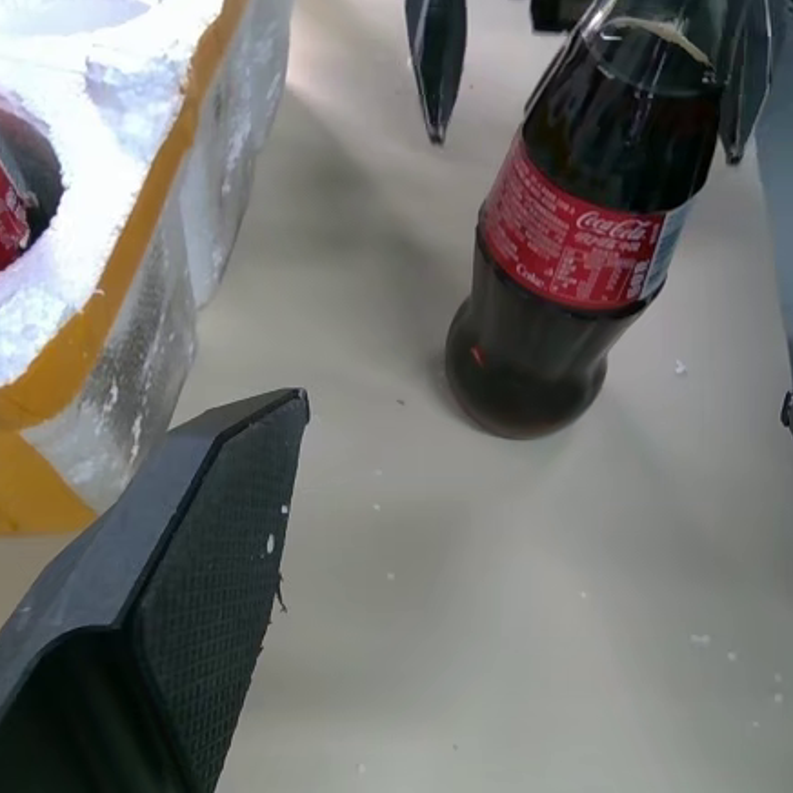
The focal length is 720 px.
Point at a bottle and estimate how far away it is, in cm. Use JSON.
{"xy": [584, 210], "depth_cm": 17.0}
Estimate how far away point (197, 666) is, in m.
0.067
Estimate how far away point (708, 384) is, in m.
0.273
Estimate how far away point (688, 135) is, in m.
0.162
